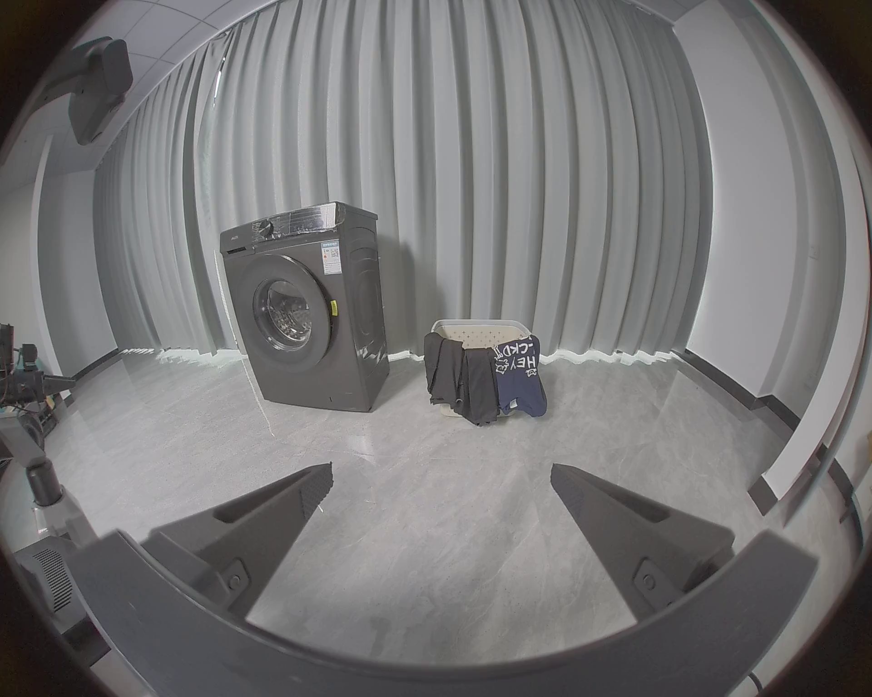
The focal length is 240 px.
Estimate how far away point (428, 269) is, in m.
1.280
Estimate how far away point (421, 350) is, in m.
1.446
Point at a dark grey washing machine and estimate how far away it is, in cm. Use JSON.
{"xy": [304, 284], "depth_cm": 73.2}
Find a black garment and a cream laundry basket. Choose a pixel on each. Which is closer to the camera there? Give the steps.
Black garment: pixel (443, 354), depth ≈ 80.8 cm
Cream laundry basket: pixel (473, 332), depth ≈ 105.4 cm
Comparison: 80.8 < 105.4
Closer to the camera: black garment
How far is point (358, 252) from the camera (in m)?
0.844
